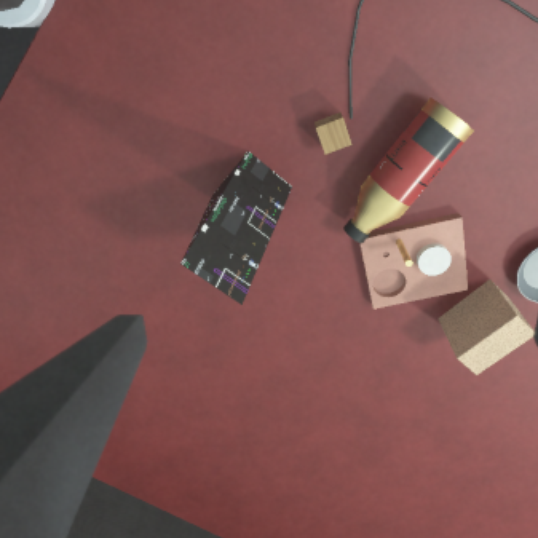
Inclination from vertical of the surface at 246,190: 22°
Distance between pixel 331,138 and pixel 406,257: 15.9 cm
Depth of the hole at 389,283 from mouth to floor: 1.0 cm
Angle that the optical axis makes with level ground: 60°
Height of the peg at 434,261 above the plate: 1.0 cm
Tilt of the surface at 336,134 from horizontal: 0°
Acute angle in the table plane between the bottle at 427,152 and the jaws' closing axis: 55°
